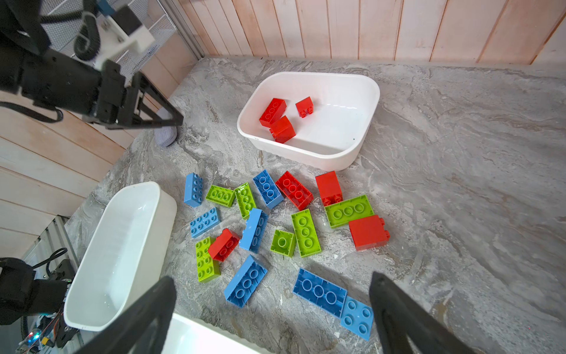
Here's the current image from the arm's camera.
<question>Reading this image like a line of English text, which would you reach first, the blue brick at [267, 188] or the square red brick at [369, 232]?</question>
<answer>The blue brick.</answer>
<question>Someone told to hand over the left one of the square red brick at [369, 232] and the blue brick at [267, 188], as seen in this photo, gives the square red brick at [369, 232]. Was that wrong?</question>
<answer>Yes.</answer>
<question>If the gripper drifted off the oblong red brick at [294, 190] and ended up over the green brick at [206, 260], which way did it drift, left or right?</question>
<answer>Left.</answer>
